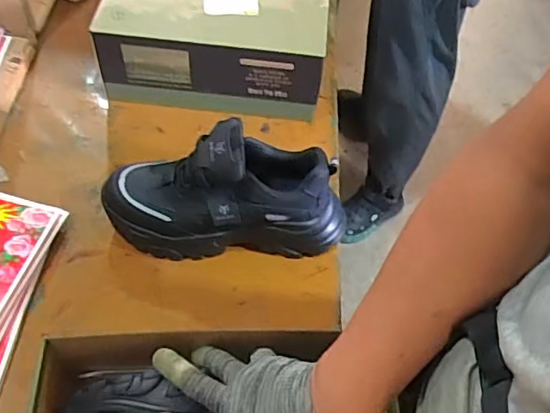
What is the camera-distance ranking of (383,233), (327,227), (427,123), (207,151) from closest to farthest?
(207,151) → (327,227) → (427,123) → (383,233)

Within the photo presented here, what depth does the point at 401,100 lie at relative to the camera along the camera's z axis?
4.508 feet

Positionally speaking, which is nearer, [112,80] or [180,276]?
[180,276]

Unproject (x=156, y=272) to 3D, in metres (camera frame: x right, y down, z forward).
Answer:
(-0.149, 0.083, 0.698)

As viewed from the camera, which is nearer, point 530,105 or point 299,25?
point 530,105

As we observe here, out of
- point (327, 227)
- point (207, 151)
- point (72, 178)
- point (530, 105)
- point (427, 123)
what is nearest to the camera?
point (530, 105)

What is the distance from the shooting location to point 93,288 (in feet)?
2.201

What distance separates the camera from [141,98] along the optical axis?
2.858 feet

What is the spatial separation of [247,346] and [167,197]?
22.5cm

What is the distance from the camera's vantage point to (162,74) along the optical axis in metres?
0.829

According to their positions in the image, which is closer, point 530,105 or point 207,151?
point 530,105

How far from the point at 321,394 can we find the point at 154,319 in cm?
29.8

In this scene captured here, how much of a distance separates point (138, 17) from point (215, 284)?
1.328 ft

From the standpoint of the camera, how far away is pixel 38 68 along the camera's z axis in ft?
2.954

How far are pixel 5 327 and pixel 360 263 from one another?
3.809ft

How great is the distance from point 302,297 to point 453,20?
787 mm

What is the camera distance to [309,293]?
2.275 ft

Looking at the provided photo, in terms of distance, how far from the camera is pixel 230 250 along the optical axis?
28.25 inches

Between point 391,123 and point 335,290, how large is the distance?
83.0cm

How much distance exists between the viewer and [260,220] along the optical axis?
67.9 cm

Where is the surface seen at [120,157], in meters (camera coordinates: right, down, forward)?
(-0.226, -0.071, 0.813)

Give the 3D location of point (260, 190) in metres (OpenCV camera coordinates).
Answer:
(-0.017, -0.018, 0.653)

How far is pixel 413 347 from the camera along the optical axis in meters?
0.382
